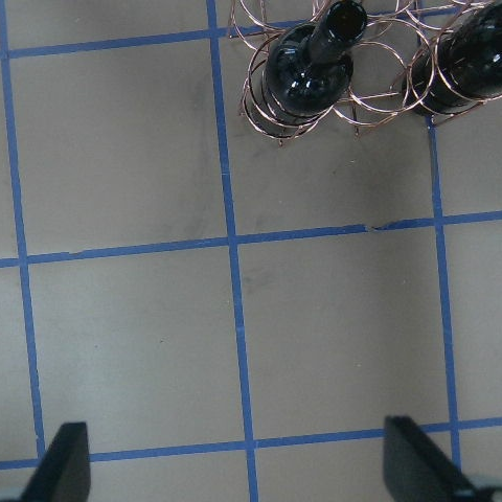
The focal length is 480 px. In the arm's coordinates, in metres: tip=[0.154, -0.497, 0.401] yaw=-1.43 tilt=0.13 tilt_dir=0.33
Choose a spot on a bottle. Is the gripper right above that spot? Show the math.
Bottle: at (306, 77)
Going straight down, the gripper lands at: (217, 311)
Offset right in the picture ~ 0.070 m
Offset up in the picture ~ 0.199 m
Picture right, in the arm's axes = (cos(yaw), sin(yaw)) = (cos(-1.43), sin(-1.43)) = (0.140, -0.990)
Picture up, in the arm's axes = (-sin(yaw), cos(yaw)) = (0.990, 0.140)
Move = offset right * picture right + offset up * picture up = 0.070 * (0.140, -0.990) + 0.199 * (0.990, 0.140) = (0.207, -0.041) m
Target = tip + move = (0.154, -0.497) + (0.207, -0.041) = (0.361, -0.538) m
Length of the move = sqrt(0.207**2 + (-0.041)**2) = 0.211 m
Lined up (within 0.02 m)? 0.211 >= 0.02, so no
